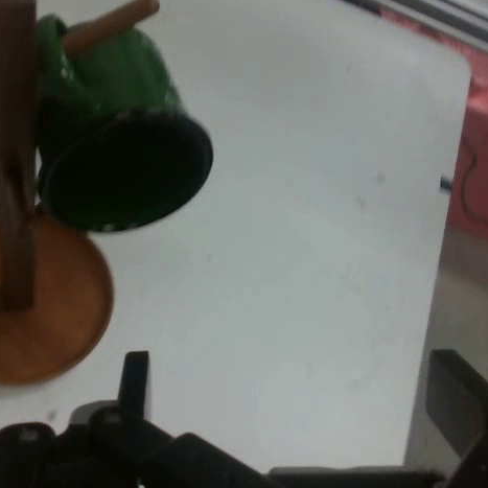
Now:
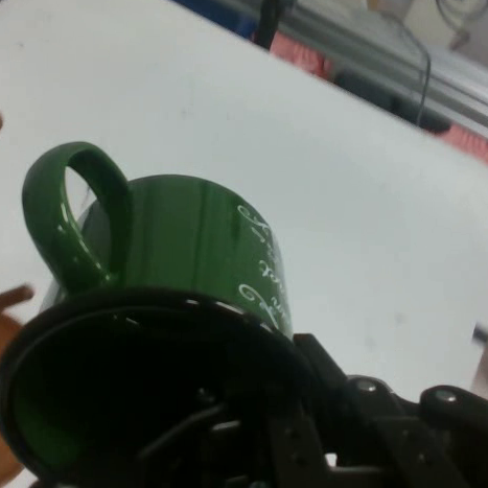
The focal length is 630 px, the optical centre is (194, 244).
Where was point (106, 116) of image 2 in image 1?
hidden
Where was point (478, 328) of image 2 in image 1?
[443, 180]
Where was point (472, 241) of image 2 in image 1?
[428, 110]
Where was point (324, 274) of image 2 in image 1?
[313, 149]
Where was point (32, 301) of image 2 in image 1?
hidden
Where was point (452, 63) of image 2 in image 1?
out of view
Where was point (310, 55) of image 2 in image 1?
out of view
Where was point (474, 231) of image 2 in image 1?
[429, 101]
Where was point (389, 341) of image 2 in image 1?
[374, 198]
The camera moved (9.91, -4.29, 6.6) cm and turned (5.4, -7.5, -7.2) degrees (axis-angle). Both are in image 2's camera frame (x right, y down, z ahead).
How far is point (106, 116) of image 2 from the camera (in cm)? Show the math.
Match in image 1: hidden, so can't triangulate
Depth by eye ≈ 63.2 cm
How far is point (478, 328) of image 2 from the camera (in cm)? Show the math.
Match in image 1: (443, 180)
Lens distortion: small
With the camera's turn undone = (443, 180) rotated by (-5.4, 7.5, 7.2) degrees = (546, 276)
Shift in x = 546 − 478 = 68 px
Pixels from centre = 546 − 194 = 352 px
Depth = (focal length × move right − pixels from centre × move ahead) / shift = (630 × 9.91 − 352 × 6.6) / 68 = (6243.3 − 2323.2) / 68 = 3920.1 / 68 = 57.6 cm
